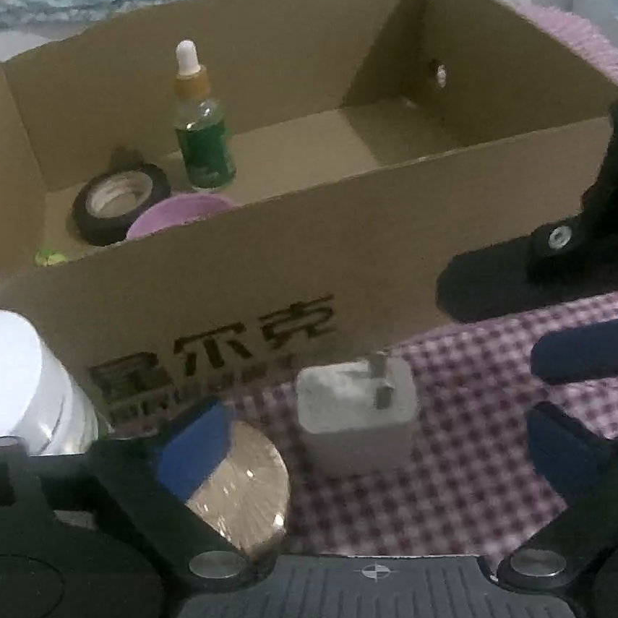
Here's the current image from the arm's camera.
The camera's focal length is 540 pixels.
Which fits the blank to make this true, farther from or closer to: 'the dropper bottle at x=204, y=130 is ___ the camera than the white charger'?

Farther from

Scanning upward from the bottom edge of the image, which of the black tape roll or the white charger do you hit last?

The black tape roll

A bar sliding in from the right side of the image would reach which one last, the white charger or the black tape roll?

The black tape roll

If this shot were printed on clear film and looked at from the front, would the white charger appear on the left or right of the dropper bottle at x=204, y=130?

Right

If the arm drove the camera straight at either of the white charger or the dropper bottle at x=204, y=130 at the same speed, which would leave more time to stop before impact?

The dropper bottle

Would a gripper entering from the left border of the photo reach the dropper bottle at x=204, y=130 sooner than one entering from the right border?

Yes

